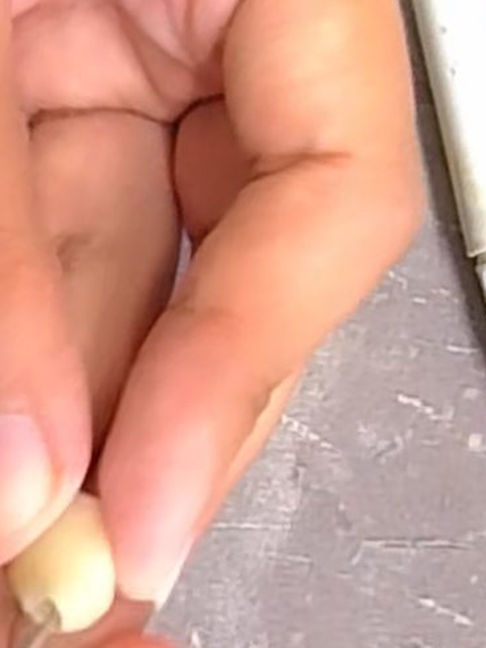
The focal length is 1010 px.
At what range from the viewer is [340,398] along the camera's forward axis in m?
0.143

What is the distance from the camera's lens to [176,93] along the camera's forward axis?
116 mm

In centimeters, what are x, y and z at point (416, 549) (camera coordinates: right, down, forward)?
(2.4, 3.0, 14.2)

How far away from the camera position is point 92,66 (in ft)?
0.378

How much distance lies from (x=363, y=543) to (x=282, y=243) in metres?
0.064

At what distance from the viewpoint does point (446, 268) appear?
5.61 inches

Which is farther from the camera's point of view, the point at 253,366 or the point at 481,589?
the point at 481,589

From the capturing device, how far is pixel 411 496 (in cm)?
14.2

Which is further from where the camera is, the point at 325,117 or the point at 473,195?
the point at 473,195

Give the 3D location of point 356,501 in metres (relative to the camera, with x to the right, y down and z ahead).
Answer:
(0.016, 0.024, 0.143)

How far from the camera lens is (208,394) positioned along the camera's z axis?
9.0 centimetres

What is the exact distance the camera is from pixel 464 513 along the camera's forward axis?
142mm

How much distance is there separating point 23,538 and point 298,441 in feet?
0.188

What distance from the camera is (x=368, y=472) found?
0.469ft

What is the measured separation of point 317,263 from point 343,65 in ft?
0.063

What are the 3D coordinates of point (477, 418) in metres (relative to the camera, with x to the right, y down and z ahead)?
(0.033, 0.013, 0.142)

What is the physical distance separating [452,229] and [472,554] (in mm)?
44

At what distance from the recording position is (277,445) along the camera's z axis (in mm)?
143

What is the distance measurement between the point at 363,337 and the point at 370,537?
0.027 metres
